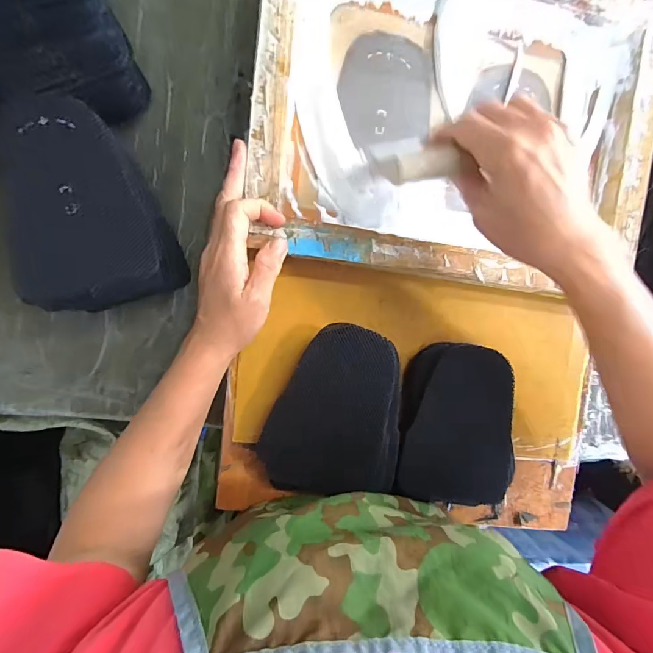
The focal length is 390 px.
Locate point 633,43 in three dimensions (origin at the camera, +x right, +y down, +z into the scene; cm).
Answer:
(27.5, -25.1, 35.3)

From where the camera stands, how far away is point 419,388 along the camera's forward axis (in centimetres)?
34.5

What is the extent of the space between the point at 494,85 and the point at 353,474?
37.9cm

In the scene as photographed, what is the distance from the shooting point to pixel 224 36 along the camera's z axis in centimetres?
40.8

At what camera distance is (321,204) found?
0.362 meters

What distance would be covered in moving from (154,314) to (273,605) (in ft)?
0.961

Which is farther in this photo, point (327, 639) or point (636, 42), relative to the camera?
point (636, 42)

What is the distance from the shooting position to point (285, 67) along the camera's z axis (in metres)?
0.330

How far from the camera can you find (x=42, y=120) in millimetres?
320

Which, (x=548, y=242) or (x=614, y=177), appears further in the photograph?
(x=614, y=177)

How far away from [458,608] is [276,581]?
0.095 m

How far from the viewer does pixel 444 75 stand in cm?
36.2

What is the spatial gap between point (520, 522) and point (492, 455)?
98 mm

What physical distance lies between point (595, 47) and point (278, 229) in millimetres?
341

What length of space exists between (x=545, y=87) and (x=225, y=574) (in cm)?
47.1

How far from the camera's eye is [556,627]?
0.586 feet

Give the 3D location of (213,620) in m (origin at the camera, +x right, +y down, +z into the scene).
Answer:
(-0.054, 0.143, 0.181)

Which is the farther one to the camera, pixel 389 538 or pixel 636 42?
pixel 636 42

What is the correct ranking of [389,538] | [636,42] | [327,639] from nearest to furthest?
1. [327,639]
2. [389,538]
3. [636,42]

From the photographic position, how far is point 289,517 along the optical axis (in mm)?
243

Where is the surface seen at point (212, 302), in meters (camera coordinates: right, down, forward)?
(-0.089, -0.017, 0.316)

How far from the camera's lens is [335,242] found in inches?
13.21

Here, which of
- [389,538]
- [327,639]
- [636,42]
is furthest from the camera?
[636,42]
